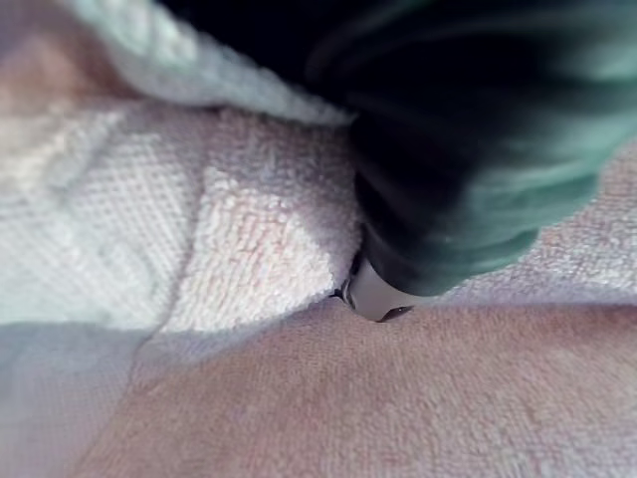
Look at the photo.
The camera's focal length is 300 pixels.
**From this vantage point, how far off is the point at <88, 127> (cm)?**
Approximately 7.5cm.

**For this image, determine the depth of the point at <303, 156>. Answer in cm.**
Approximately 8.0cm.

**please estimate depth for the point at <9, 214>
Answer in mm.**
Approximately 74mm.

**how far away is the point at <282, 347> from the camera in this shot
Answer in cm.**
Approximately 10.3cm.

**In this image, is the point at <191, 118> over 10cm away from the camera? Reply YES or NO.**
NO.

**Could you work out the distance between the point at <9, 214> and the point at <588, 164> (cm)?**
Approximately 13.2cm.

